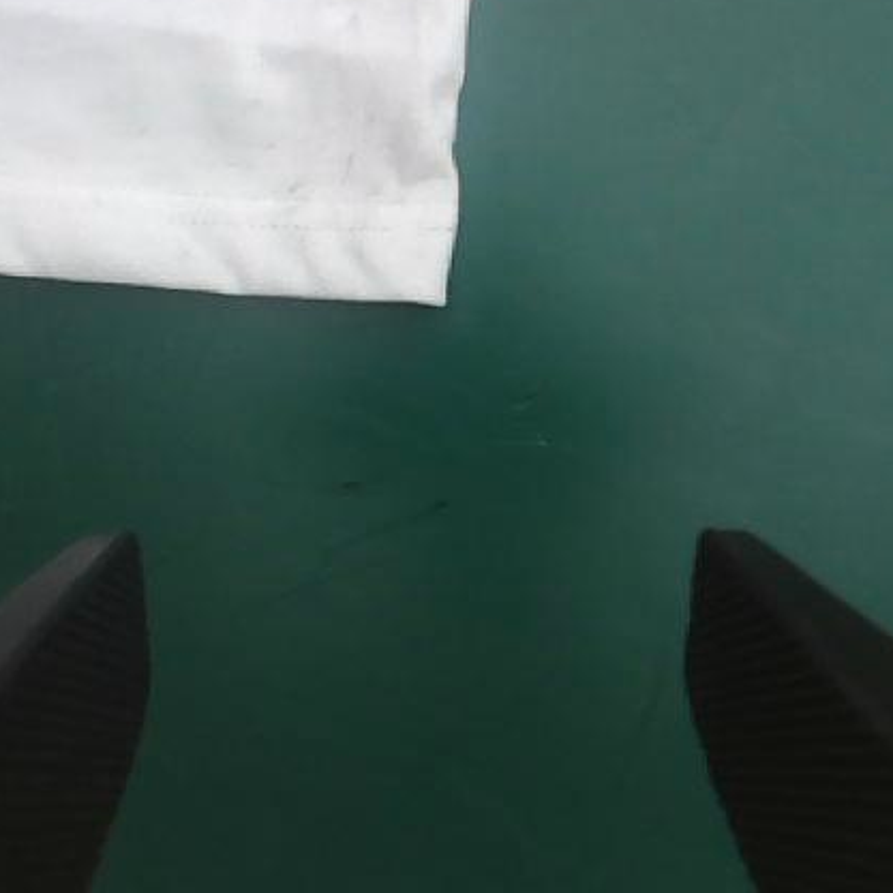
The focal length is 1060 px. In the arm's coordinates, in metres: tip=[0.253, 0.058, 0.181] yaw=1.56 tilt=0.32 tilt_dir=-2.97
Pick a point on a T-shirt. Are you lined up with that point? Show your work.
T-shirt: at (112, 73)
Where the gripper would land: (431, 456)
Gap right in the image ≈ -0.068 m
Gap up in the image ≈ 0.078 m
Image right, in the arm's axes = (cos(yaw), sin(yaw)) = (cos(1.56), sin(1.56)) = (0.011, 1.000)
Image up, in the arm's axes = (-sin(yaw), cos(yaw)) = (-1.000, 0.011)
Move = gap right × image right + gap up × image up = -0.068 × (0.011, 1.000) + 0.078 × (-1.000, 0.011) = (-0.079, -0.067) m
Goal = tip + move = (0.253, 0.058) + (-0.079, -0.067) = (0.174, -0.009) m
Distance to move = √((-0.079)² + (-0.067)²) = 0.104 m
Lined up (within 0.02 m)? 0.104 ≥ 0.02, so no
